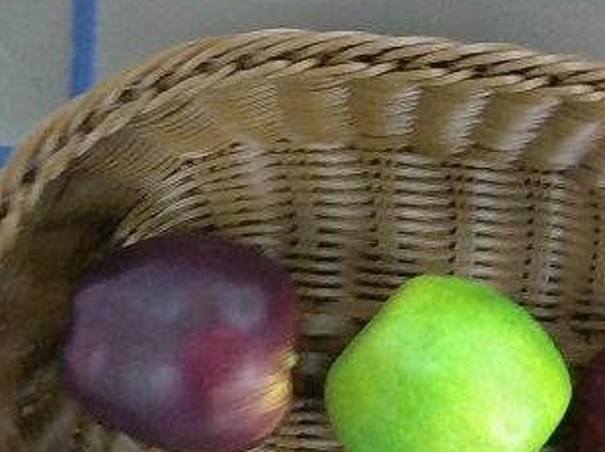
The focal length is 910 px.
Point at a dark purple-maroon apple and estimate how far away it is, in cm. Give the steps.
Position in the image: (182, 320)
Opposite edges: (68, 332), (296, 353)
Apparent span = sqrt((296 - 68)^2 + (353 - 332)^2) = 229 px
Actual span: about 7.7 cm
Depth = focal length * actual span / apparent span = 910 * 7.7 / 229 = 30.6 cm
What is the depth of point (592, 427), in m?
0.340
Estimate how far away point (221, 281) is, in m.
0.302
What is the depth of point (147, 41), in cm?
37.1
